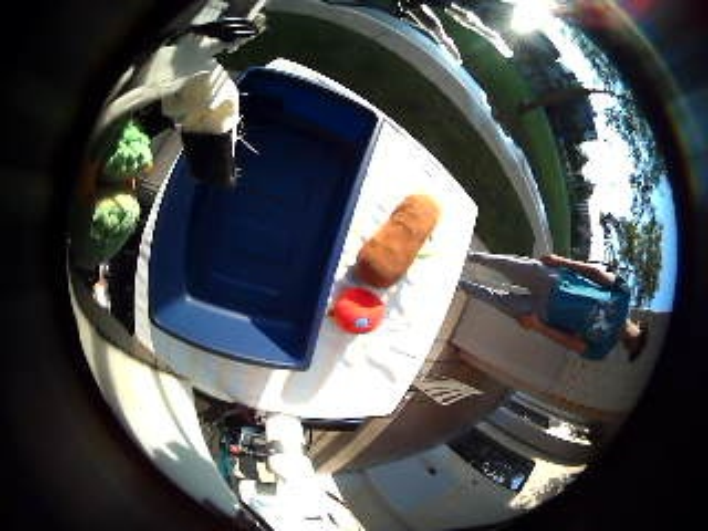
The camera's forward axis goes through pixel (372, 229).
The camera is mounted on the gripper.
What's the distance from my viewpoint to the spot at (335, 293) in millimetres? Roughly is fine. 295 millimetres
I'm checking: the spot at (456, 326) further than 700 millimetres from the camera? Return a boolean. true
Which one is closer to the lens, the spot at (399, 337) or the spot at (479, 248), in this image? the spot at (399, 337)
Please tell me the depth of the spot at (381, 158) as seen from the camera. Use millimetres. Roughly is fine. 326 millimetres
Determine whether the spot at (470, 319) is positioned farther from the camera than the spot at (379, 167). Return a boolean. true
